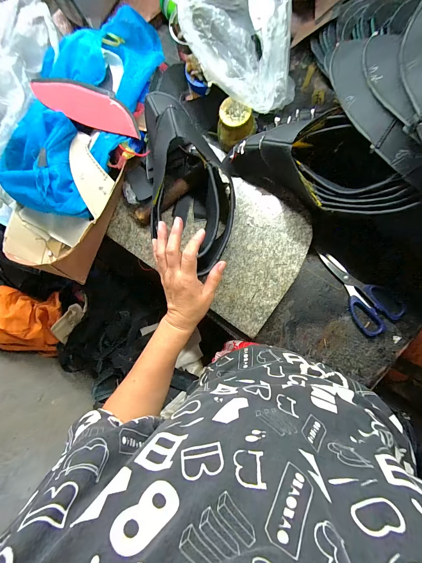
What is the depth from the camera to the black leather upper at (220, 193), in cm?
41.2
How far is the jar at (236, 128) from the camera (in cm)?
43.1
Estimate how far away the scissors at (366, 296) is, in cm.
44.1
